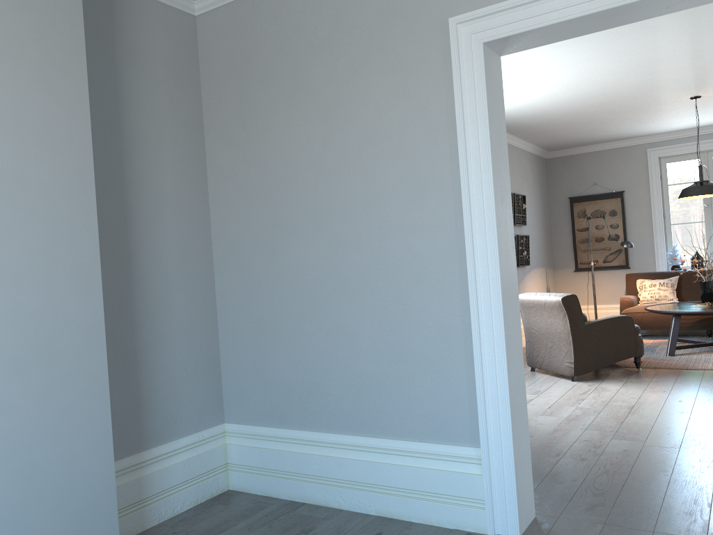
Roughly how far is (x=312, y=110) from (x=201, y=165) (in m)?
0.77

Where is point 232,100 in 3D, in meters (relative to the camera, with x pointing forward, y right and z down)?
(3.36, -0.68, -0.89)

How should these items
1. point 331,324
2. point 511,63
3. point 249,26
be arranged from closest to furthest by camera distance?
point 331,324, point 249,26, point 511,63

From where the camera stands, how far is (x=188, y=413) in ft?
10.7

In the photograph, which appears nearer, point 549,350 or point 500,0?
point 500,0

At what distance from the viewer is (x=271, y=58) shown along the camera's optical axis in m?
3.21

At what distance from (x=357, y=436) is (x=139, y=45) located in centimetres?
224

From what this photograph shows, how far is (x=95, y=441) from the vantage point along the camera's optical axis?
2483 mm

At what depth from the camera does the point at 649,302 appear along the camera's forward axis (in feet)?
26.5

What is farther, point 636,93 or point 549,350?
point 636,93

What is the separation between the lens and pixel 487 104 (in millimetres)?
2588

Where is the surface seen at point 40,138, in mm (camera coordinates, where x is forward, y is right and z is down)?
(2372, -1213, -478)

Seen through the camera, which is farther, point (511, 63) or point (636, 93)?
point (636, 93)

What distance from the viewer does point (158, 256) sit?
316cm

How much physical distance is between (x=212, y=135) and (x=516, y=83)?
3279mm

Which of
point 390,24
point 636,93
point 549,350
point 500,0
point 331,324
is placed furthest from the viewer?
point 636,93

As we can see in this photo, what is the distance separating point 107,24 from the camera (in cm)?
299

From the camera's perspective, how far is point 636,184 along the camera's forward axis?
8.92m

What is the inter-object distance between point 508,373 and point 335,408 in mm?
916

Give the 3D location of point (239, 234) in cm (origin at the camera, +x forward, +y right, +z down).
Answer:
(337, -64, -16)

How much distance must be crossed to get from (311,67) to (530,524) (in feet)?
7.74

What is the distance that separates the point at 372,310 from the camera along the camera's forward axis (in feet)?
9.61

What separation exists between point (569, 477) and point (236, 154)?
2.46 metres
